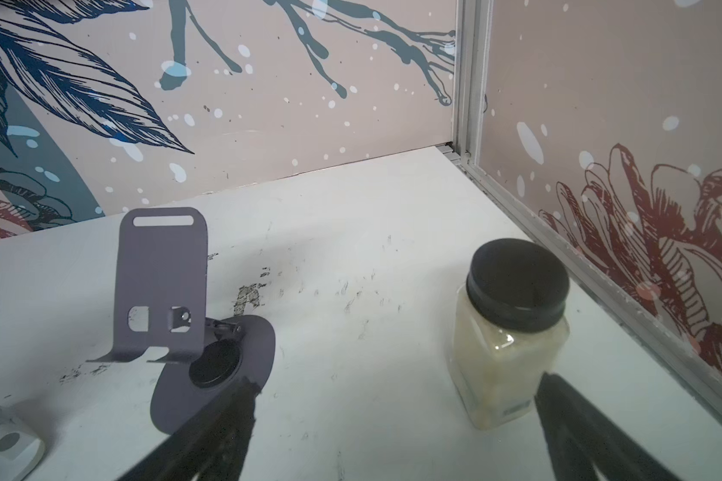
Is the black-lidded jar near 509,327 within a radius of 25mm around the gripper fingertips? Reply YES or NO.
NO

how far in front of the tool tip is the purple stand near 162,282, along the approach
Approx. 75mm.

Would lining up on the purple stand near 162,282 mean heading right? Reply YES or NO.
NO

